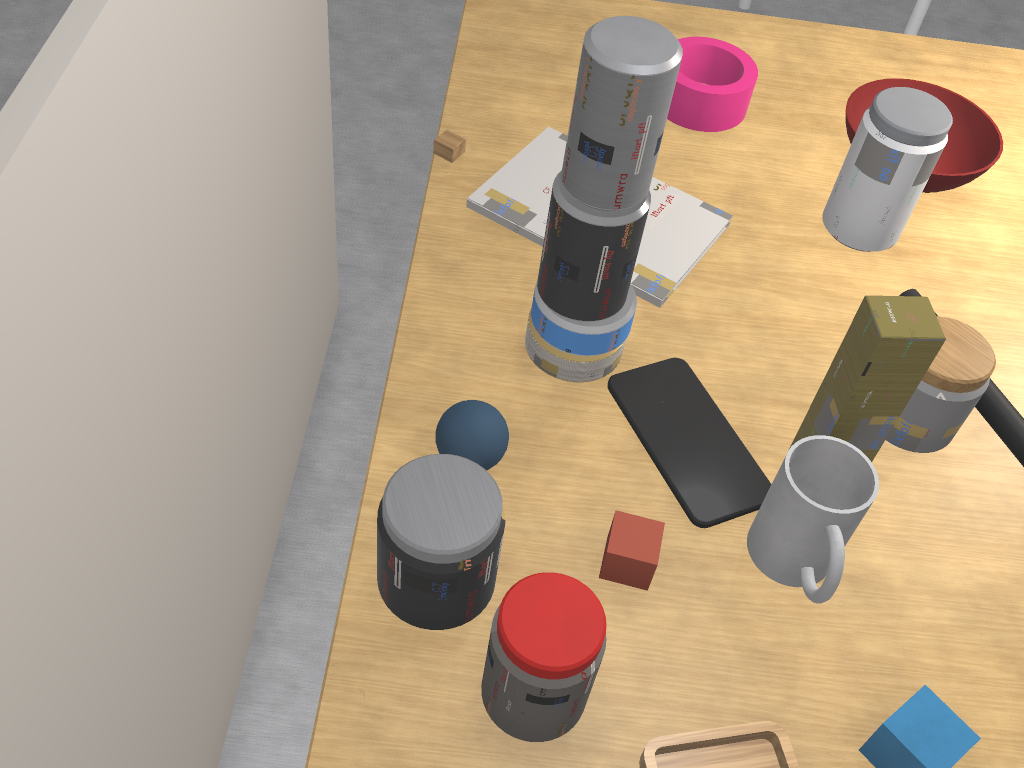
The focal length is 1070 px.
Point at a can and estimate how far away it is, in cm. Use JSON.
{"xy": [588, 256], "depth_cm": 80.1}
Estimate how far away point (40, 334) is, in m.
0.63
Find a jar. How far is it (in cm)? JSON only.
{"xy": [543, 656], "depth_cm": 63.0}
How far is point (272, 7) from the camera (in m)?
1.09
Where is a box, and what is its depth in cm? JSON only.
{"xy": [875, 371], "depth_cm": 74.3}
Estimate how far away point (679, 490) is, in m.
0.84
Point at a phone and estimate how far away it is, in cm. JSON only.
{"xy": [690, 442], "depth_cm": 87.1}
